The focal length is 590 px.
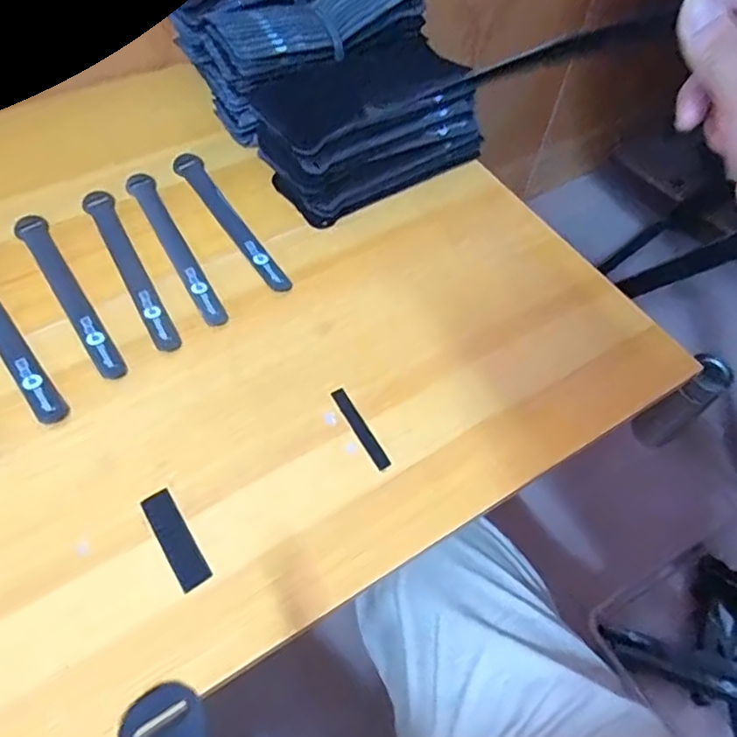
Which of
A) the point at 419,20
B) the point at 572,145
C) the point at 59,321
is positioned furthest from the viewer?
the point at 572,145

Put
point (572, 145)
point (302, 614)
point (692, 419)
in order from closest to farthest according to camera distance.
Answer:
point (302, 614) < point (692, 419) < point (572, 145)

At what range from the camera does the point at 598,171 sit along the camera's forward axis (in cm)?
121.7

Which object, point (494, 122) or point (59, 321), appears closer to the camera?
point (59, 321)

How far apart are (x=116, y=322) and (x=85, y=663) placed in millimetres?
248

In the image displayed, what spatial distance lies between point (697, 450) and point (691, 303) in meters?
0.31

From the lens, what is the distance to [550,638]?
44.3 centimetres

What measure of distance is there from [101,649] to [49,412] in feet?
0.56

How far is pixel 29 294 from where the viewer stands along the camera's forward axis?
477 millimetres

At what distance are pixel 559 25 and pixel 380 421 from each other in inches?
38.39

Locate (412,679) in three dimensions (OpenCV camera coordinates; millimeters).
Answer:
(36, 250, 471)

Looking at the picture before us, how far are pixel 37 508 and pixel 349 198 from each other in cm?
35.2

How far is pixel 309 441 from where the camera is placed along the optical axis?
42.3 cm

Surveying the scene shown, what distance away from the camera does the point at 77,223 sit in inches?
20.47

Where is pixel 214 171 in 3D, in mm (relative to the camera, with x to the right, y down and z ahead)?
(-149, -190, 566)

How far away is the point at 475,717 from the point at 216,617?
0.675 feet

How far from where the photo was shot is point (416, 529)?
1.308ft

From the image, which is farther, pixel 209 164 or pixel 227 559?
pixel 209 164

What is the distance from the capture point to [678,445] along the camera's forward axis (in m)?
1.10

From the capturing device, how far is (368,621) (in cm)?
52.8

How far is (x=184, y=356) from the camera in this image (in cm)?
45.3

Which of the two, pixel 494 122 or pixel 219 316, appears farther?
pixel 494 122

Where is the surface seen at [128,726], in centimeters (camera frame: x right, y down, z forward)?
(-8.2, 12.2, 19.9)
